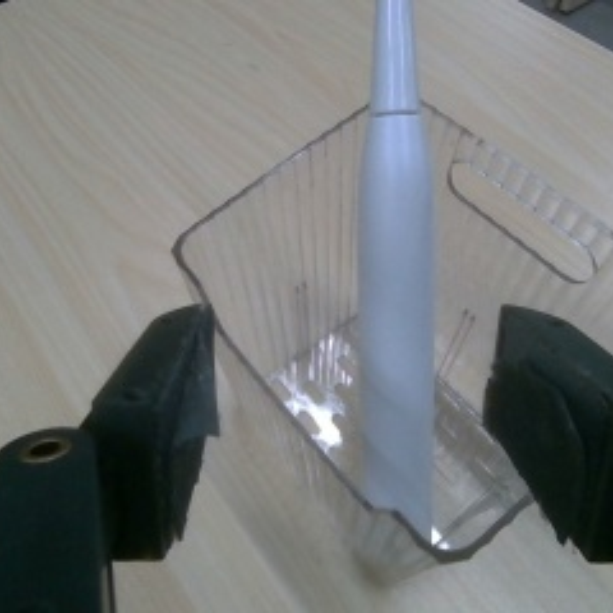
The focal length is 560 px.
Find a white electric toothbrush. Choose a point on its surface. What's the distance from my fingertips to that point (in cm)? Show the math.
Where the fingertips would meet: at (346, 338), depth ≈ 11.2 cm
White electric toothbrush: at (399, 292), depth ≈ 16.2 cm
Forward = object depth - fingertip depth = 16.2 - 11.2 = 5.0 cm
Right of the fingertips ≈ 1.9 cm
Down from the fingertips ≈ -1.0 cm
Distance = sqrt(forward^2 + right^2 + down^2) = sqrt(5.0^2 + 1.9^2 + (-1.0)^2) = 5.4 cm
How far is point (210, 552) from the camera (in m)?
0.212
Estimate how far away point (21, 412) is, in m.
0.244
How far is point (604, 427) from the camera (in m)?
0.071
